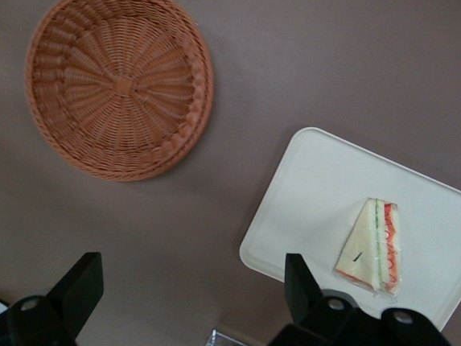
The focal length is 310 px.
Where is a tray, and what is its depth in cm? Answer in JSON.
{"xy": [325, 179], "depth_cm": 51.6}
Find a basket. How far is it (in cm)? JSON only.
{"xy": [119, 76], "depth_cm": 50.4}
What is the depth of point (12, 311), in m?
0.10
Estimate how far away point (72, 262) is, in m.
0.58
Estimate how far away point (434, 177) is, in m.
0.50
